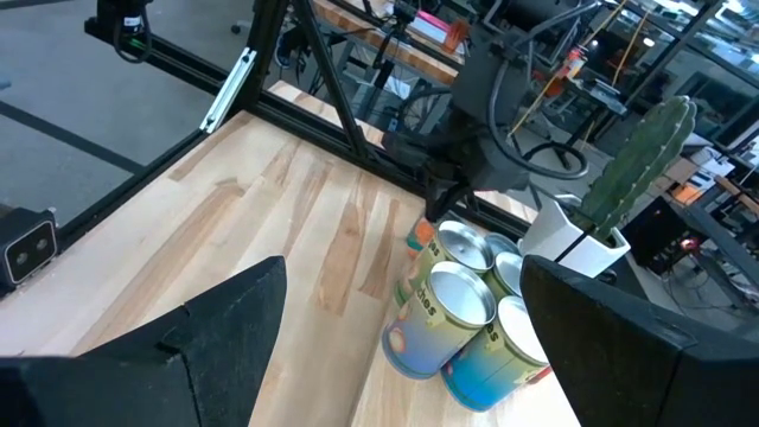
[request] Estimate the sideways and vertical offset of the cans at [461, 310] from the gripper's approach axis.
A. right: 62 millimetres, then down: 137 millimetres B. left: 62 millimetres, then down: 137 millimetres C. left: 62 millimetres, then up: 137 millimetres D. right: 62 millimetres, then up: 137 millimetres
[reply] A
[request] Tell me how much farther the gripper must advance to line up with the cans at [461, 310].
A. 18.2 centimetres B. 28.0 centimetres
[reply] A
